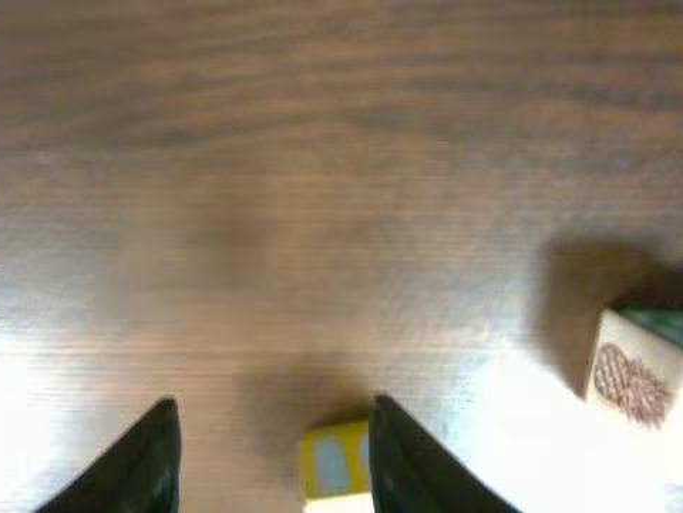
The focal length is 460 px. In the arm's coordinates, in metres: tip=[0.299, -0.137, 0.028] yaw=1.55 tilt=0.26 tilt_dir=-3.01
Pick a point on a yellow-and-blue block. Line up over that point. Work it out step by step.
Yellow-and-blue block: at (336, 463)
Spot straight below the gripper: (280, 348)
Error right in the picture ≈ 0.017 m
Error up in the picture ≈ -0.028 m
Picture right, in the arm's axes = (cos(yaw), sin(yaw)) = (cos(1.55), sin(1.55)) = (0.021, 1.000)
Picture up, in the arm's axes = (-sin(yaw), cos(yaw)) = (-1.000, 0.021)
Move = error right · picture right + error up · picture up = 0.017 · (0.021, 1.000) + (-0.028) · (-1.000, 0.021) = (0.028, 0.016) m
Goal = tip + move = (0.299, -0.137) + (0.028, 0.016) = (0.327, -0.121) m
Distance to move = √(0.028² + 0.016²) = 0.032 m
Already lined up (within 0.02 m)? 0.032 ≥ 0.02, so no
